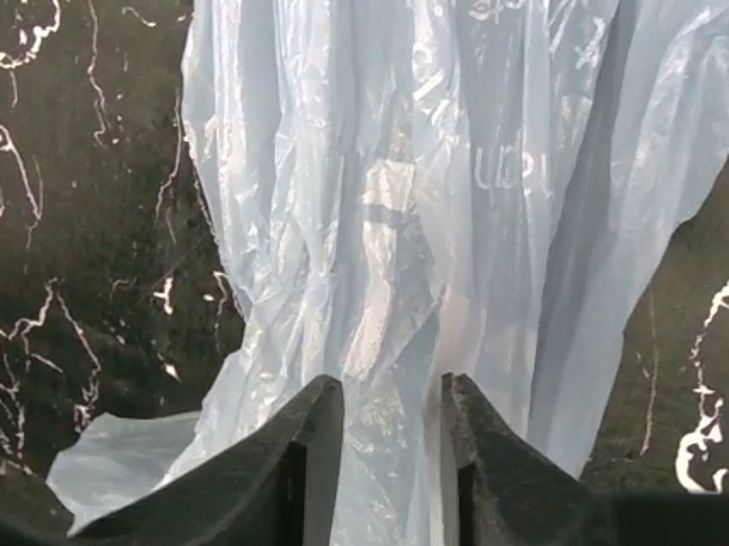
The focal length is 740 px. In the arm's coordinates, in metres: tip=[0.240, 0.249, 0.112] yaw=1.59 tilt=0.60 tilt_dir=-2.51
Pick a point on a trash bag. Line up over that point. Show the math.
Trash bag: pixel (470, 58)
Where the gripper would land: (508, 247)
Offset right in the image: about 0.007 m (as if seen from straight overhead; perspective puts the point's pixel left of the landing spot)
Offset up in the image: about 0.062 m
Image right, in the arm's axes = (cos(yaw), sin(yaw)) = (cos(1.59), sin(1.59)) = (-0.019, 1.000)
Image up, in the arm's axes = (-sin(yaw), cos(yaw)) = (-1.000, -0.019)
Move = offset right * image right + offset up * image up = 0.007 * (-0.019, 1.000) + 0.062 * (-1.000, -0.019) = (-0.062, 0.006) m
New position = tip + move = (0.240, 0.249) + (-0.062, 0.006) = (0.178, 0.255) m
Distance to move = sqrt((-0.062)^2 + 0.006^2) = 0.062 m
Lined up before moving (within 0.02 m)? 0.062 >= 0.02, so no
